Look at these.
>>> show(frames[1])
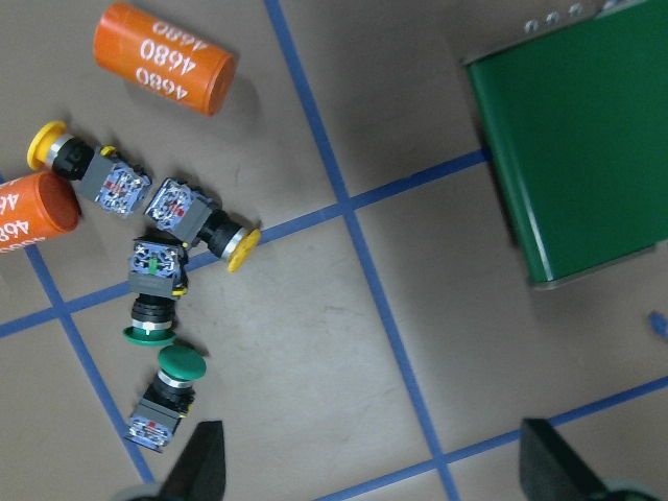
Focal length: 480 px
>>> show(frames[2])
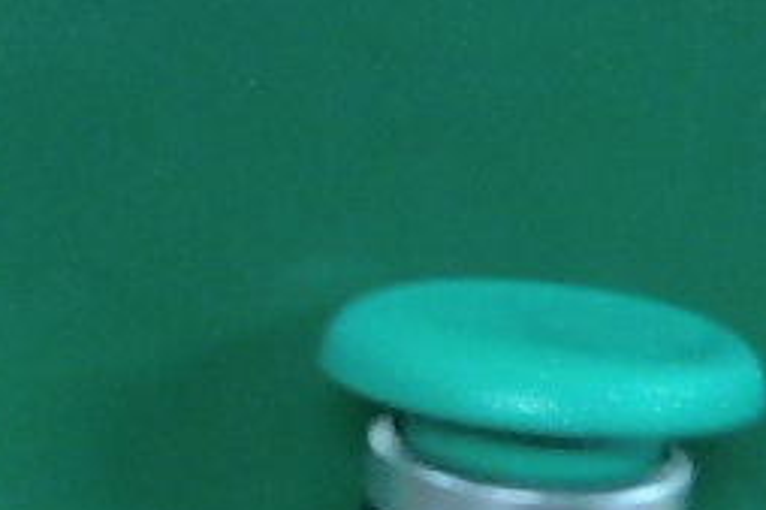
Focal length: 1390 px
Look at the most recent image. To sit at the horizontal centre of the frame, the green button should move left.
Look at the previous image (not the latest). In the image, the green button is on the left.
